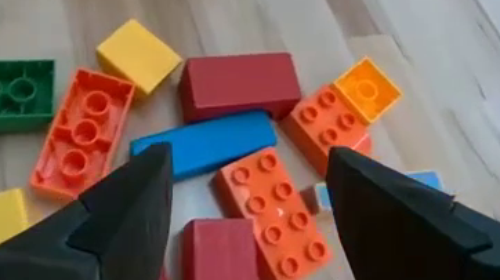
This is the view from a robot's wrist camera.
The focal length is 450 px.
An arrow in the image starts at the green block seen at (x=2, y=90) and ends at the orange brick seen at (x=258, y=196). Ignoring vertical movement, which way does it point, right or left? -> right
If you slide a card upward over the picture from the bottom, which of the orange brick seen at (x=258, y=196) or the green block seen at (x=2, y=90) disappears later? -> the green block
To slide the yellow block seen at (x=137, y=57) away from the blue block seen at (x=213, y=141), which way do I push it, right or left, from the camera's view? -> left
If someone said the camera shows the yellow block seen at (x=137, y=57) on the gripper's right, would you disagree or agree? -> disagree
